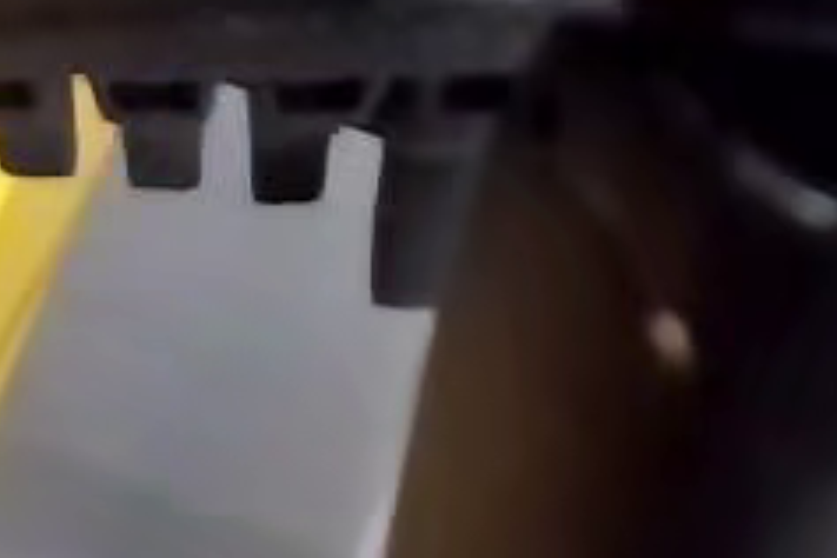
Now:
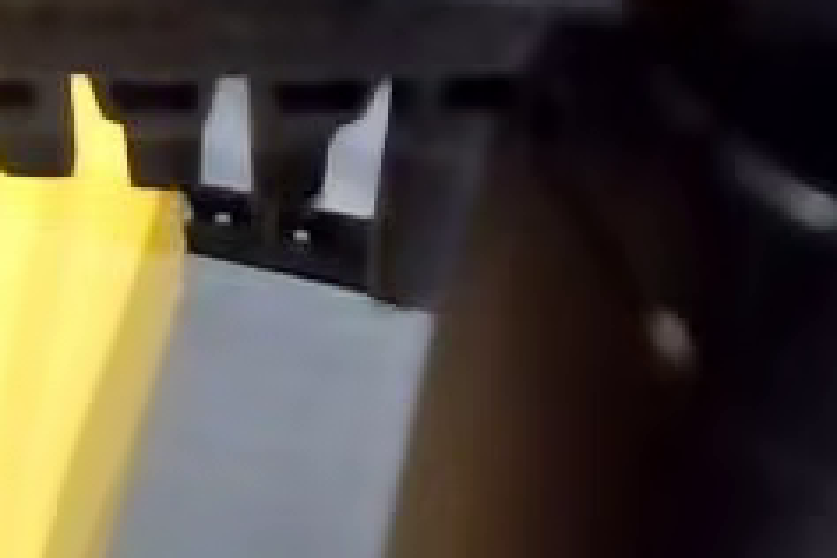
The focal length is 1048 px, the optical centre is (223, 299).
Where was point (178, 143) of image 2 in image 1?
on the gripper
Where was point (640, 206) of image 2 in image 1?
on the gripper
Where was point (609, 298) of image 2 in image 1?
on the gripper
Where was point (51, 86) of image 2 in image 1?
on the gripper
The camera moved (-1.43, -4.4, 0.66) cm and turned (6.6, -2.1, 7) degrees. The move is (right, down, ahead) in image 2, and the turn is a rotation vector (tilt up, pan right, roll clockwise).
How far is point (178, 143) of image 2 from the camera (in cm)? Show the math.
Match in image 1: it moves with the camera, so can't triangulate
Depth ≈ 11.7 cm
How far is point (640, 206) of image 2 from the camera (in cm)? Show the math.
Match in image 1: it moves with the camera, so can't triangulate
Depth ≈ 4.4 cm
